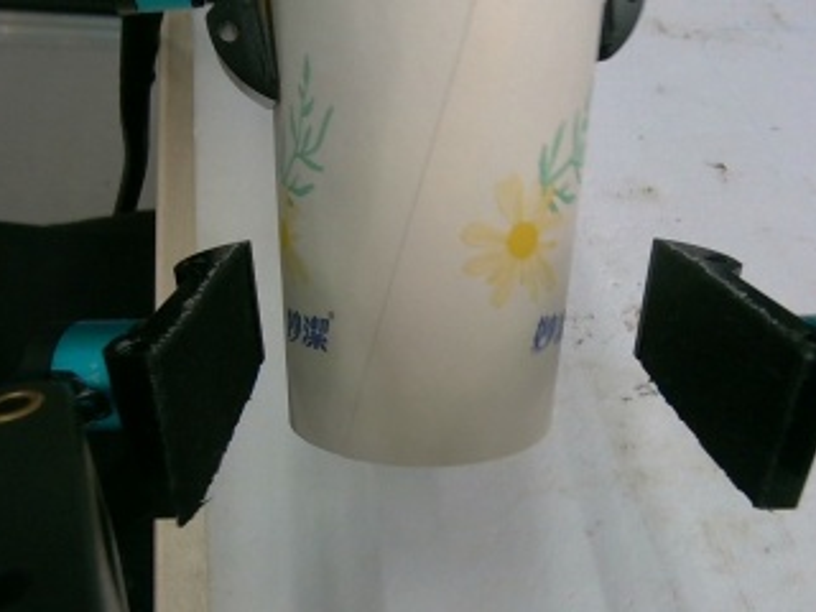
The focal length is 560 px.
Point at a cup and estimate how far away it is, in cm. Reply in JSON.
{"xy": [427, 256], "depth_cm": 9.4}
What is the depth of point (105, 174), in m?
0.986
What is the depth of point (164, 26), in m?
0.286
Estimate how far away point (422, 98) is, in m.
0.087
